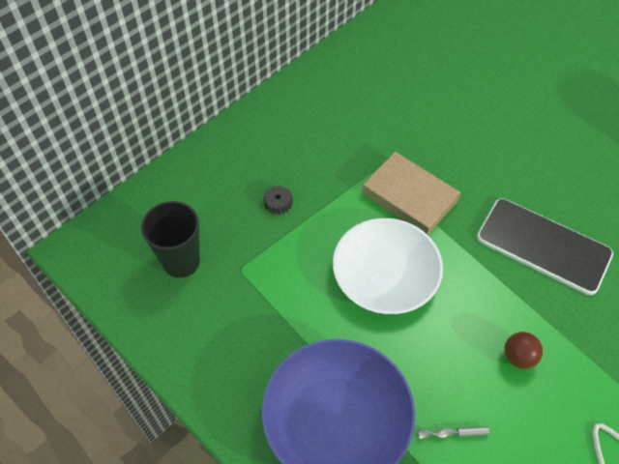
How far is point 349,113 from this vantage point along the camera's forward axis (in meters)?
1.01

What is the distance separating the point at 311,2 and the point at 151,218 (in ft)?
1.37

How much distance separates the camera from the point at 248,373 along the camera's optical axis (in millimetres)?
802

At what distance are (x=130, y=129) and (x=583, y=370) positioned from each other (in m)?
0.63

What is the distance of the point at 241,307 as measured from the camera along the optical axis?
846mm

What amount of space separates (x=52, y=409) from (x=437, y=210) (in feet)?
3.92

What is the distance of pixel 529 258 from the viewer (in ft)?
2.87

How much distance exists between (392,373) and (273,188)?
0.30 metres

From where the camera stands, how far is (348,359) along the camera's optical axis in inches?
31.04

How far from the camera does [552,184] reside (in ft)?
3.11

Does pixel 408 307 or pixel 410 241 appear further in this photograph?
pixel 410 241

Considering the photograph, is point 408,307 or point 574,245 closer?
point 408,307

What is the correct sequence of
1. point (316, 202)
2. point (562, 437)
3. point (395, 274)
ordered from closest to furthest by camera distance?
point (562, 437), point (395, 274), point (316, 202)

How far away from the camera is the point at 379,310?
0.81m

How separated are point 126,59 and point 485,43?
0.57 m

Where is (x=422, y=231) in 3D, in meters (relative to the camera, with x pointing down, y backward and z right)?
(-0.001, -0.874, 0.142)

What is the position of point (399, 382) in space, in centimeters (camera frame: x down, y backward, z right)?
(16.5, -76.0, 9.9)

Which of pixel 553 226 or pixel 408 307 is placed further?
pixel 553 226

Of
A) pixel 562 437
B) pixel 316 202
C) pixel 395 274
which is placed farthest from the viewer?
pixel 316 202

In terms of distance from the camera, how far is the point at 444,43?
109.2 centimetres

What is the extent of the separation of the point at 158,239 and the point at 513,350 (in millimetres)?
439

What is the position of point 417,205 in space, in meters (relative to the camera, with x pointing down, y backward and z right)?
(-0.035, -0.900, 0.140)

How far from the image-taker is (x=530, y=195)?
93.7 centimetres
